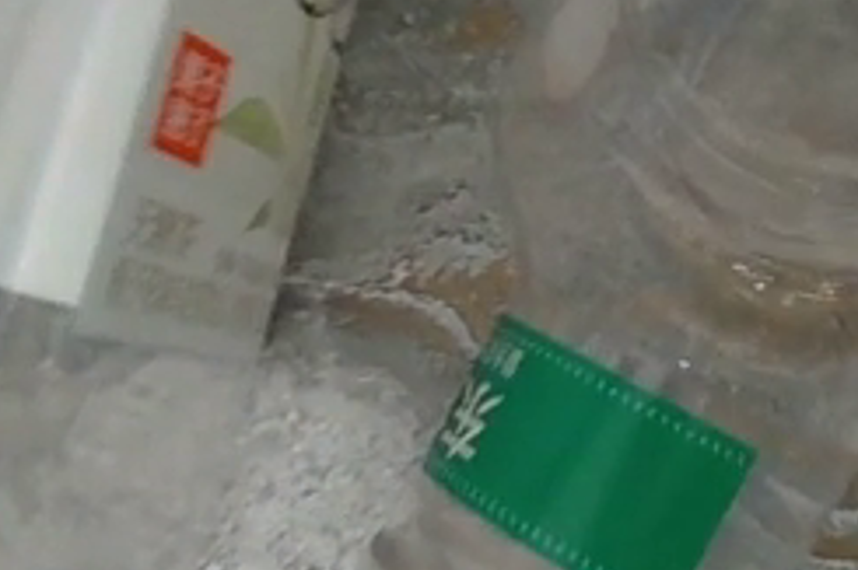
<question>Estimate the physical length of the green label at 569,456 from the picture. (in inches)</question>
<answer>Best guess, 1.2 in.</answer>
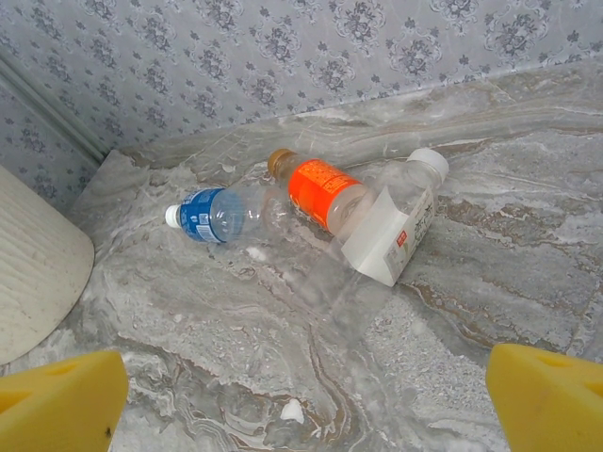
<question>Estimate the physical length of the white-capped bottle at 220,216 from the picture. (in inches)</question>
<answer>Best guess, 6.3 in.</answer>
